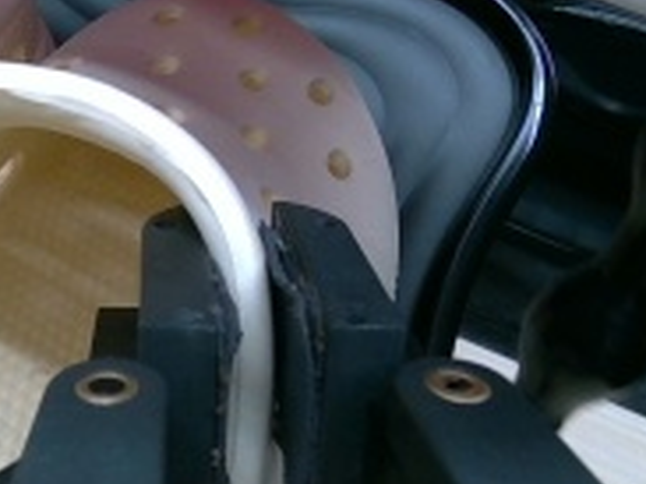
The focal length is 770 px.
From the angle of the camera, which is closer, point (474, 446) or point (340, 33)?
point (474, 446)

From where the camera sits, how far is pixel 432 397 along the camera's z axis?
0.236ft

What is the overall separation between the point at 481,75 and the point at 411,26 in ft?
0.11

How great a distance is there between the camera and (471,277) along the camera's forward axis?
0.26m

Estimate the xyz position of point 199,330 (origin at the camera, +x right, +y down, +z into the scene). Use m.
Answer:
(-0.012, 0.009, 0.076)

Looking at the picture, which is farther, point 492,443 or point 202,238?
point 202,238

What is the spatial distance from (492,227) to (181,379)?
206mm

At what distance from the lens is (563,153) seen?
1306 mm

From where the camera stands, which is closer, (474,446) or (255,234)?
(474,446)

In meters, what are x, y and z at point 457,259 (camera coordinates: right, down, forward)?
(0.042, 0.005, 0.262)

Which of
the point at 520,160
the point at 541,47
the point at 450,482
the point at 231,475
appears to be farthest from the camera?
the point at 541,47

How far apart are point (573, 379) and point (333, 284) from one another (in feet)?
0.14

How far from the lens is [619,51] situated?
1170 mm

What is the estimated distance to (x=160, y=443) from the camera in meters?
0.06

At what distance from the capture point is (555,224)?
1.30m

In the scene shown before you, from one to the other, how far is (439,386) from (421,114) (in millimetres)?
227

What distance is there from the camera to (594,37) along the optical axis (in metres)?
1.16

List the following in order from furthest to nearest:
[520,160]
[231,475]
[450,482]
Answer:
1. [520,160]
2. [231,475]
3. [450,482]

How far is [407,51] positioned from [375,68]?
0.01 meters

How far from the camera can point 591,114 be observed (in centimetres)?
124.7

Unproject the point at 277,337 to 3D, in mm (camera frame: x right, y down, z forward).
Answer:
(-6, 11, 89)

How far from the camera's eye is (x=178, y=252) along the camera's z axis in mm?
91
